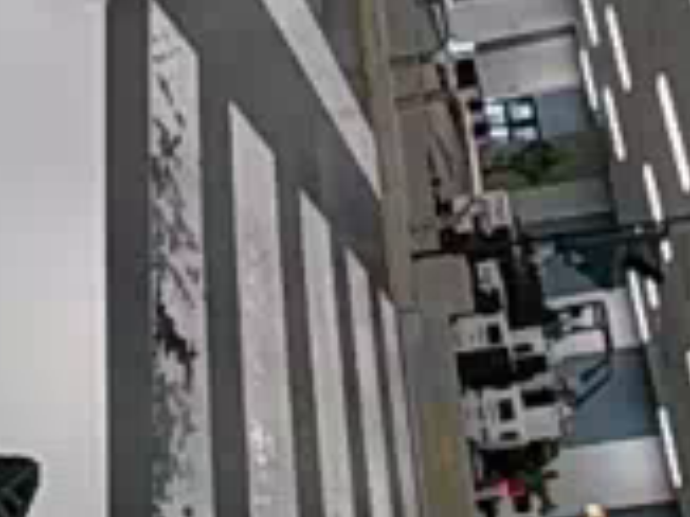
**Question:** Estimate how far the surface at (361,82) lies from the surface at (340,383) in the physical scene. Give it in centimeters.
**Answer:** 305.2 cm or so.

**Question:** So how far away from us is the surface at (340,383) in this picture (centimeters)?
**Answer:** It's about 470.8 cm away.

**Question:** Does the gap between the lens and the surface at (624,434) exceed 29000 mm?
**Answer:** Nope

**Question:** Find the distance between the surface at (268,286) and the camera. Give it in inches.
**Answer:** Roughly 147.6 in from the viewpoint.

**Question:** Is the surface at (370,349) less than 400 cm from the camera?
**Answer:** Nope

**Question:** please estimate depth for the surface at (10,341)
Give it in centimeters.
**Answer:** 55.9 cm from the camera.

